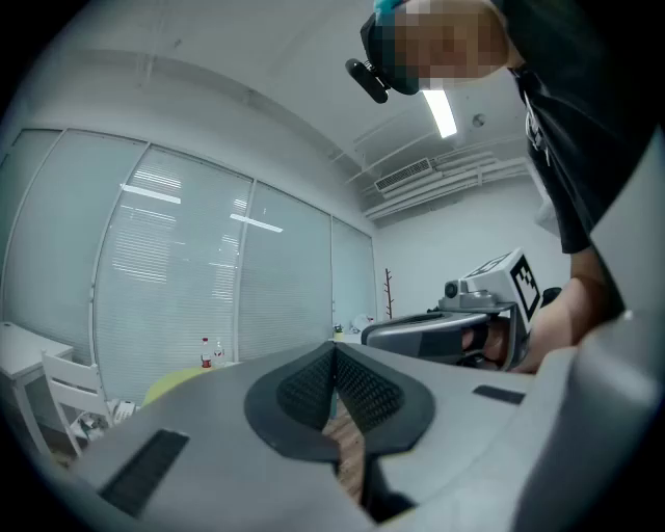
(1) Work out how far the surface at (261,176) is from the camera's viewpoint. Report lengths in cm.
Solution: Maybe 146.8 cm.
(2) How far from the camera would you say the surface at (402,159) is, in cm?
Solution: Roughly 231.3 cm.
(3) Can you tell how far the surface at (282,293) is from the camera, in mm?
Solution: Depth: 1469 mm.
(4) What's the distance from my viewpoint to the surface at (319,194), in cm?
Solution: The camera is 206.2 cm from the surface at (319,194).
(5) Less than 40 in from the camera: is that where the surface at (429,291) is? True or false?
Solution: False
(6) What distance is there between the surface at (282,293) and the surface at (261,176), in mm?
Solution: About 1267 mm.
